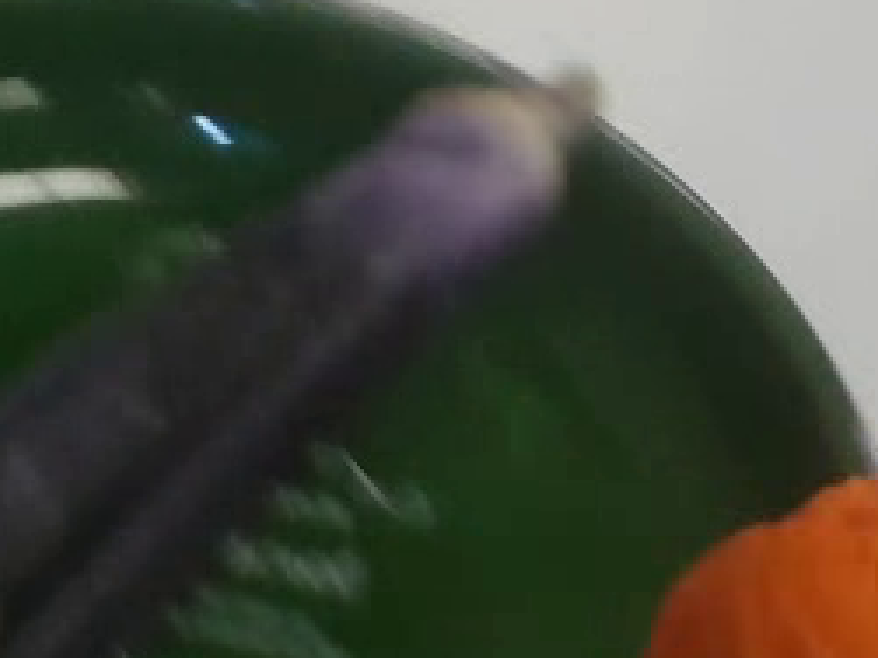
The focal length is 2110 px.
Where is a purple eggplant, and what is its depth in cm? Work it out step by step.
Position in the image: (47, 526)
Edge pixels: (42, 361), (211, 543)
Apparent size = sqrt((211 - 42)**2 + (543 - 361)**2) = 248 px
True size ~ 3.8 cm
Distance from the camera = focal length * true size / apparent size = 2110 * 3.8 / 248 = 32.3 cm
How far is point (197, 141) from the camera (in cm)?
39.4
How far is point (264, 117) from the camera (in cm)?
39.8
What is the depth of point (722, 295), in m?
0.394
